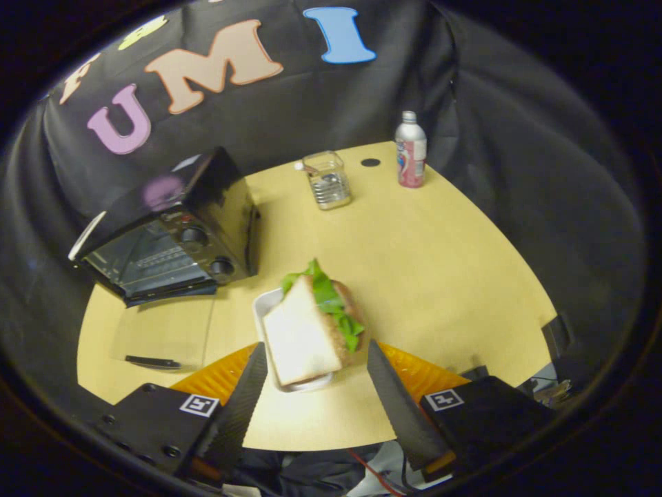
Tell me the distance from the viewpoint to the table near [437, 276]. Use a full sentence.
From where the picture was taken, the table near [437, 276] is about 0.326 metres away.
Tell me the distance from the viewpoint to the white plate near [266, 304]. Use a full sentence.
From where the picture was taken, the white plate near [266, 304] is about 0.287 metres away.
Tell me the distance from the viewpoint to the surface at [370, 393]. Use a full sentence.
From where the picture was taken, the surface at [370, 393] is about 0.221 metres away.
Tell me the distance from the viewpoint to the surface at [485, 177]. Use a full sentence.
From where the picture was taken, the surface at [485, 177] is about 0.662 metres away.
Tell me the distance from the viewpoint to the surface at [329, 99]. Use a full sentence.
From where the picture was taken, the surface at [329, 99] is about 0.548 metres away.
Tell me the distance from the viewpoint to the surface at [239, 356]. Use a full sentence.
From where the picture was taken, the surface at [239, 356] is about 0.113 metres away.
